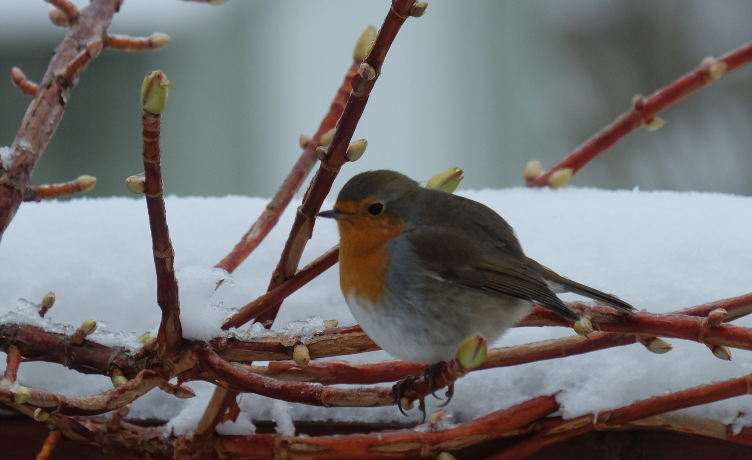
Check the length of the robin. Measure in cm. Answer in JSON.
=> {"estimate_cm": 14.7}
